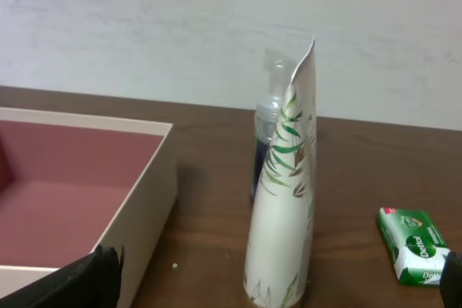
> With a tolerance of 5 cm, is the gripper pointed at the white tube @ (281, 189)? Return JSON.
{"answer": true}
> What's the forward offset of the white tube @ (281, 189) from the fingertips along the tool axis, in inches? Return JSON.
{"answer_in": 4.0}
